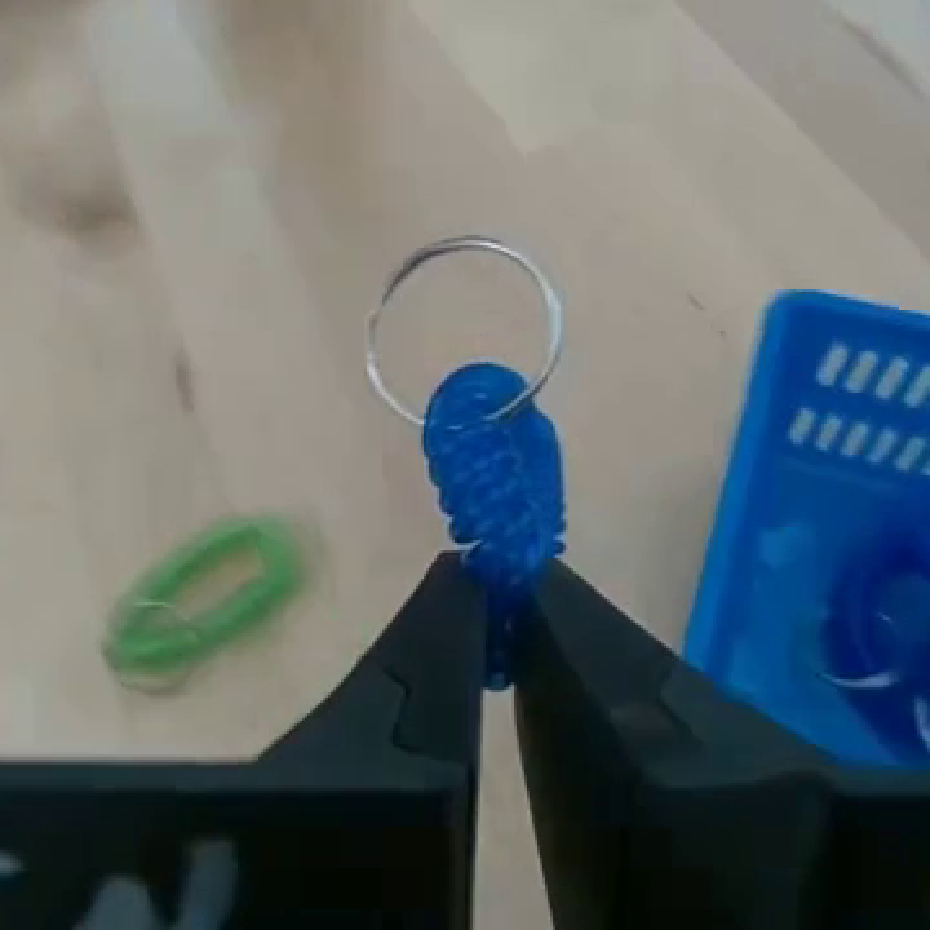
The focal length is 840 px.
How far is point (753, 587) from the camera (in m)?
0.218
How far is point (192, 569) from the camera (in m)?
0.240
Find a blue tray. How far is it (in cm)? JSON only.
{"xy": [920, 412], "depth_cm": 20.8}
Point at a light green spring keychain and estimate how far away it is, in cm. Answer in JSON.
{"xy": [161, 641], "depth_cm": 22.9}
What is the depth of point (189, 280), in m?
0.294
